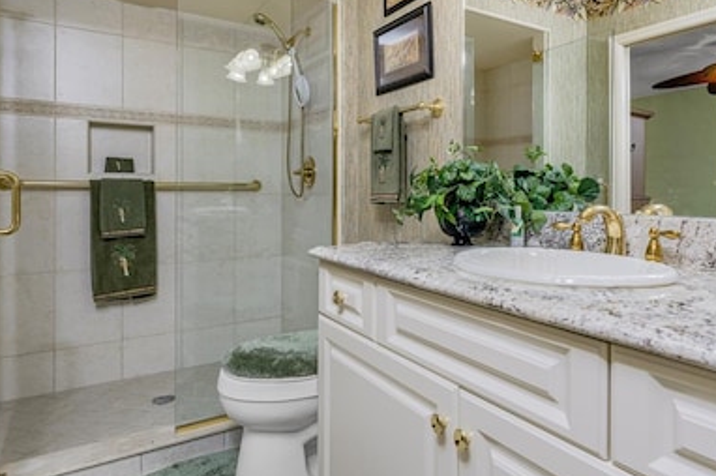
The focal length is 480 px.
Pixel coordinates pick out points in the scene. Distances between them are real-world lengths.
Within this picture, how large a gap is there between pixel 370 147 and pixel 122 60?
4.95 ft

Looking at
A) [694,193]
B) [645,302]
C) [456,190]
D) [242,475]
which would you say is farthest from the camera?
[242,475]

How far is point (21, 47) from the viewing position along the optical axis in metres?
2.42

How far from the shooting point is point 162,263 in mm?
2773

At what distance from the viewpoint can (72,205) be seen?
259 centimetres

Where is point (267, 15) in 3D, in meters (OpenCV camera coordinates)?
(-0.42, -1.07, 2.28)

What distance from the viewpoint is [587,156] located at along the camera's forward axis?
3.98ft

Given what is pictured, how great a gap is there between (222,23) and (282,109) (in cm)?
48

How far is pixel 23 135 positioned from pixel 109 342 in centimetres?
110

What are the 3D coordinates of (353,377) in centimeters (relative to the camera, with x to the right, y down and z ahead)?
(0, 33, 120)

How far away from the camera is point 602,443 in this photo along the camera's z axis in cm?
61

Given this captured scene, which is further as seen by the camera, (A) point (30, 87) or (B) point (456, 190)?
(A) point (30, 87)

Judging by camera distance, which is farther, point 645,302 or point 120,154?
point 120,154

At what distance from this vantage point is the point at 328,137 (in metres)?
2.20

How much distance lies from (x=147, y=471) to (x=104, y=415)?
54 cm

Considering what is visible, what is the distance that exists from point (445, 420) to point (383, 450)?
0.26 metres

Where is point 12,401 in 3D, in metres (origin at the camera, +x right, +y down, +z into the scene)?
(-1.57, 0.74, 2.49)

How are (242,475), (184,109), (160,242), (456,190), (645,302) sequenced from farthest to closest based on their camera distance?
(160,242), (184,109), (242,475), (456,190), (645,302)

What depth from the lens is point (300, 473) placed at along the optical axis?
5.73 feet

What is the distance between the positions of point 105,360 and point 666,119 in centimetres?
275

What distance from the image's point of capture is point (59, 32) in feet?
8.12

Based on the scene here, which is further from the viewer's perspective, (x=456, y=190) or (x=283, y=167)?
(x=283, y=167)

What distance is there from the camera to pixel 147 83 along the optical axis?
267cm
